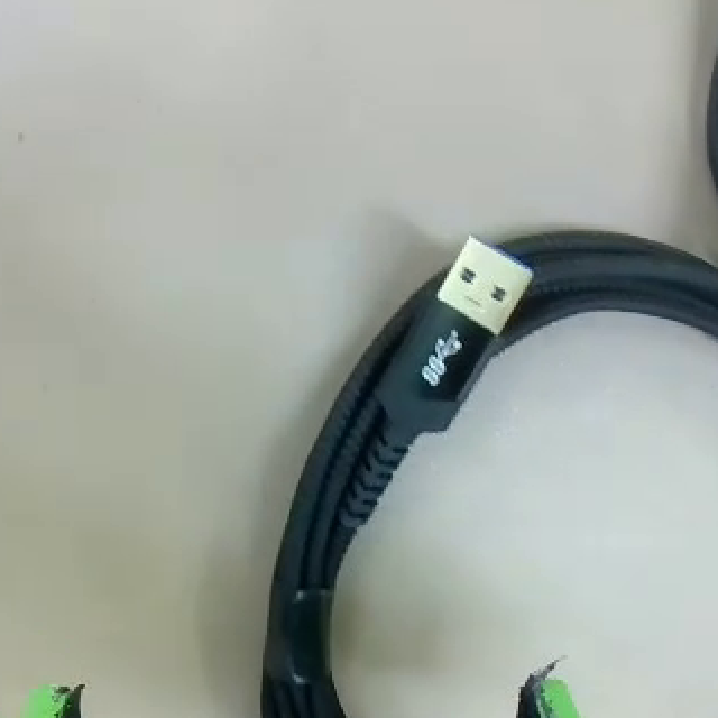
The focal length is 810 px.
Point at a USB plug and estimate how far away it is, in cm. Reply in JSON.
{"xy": [447, 348], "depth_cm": 13.7}
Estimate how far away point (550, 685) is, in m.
0.125
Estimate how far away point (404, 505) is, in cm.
16.8
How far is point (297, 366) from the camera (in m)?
0.160
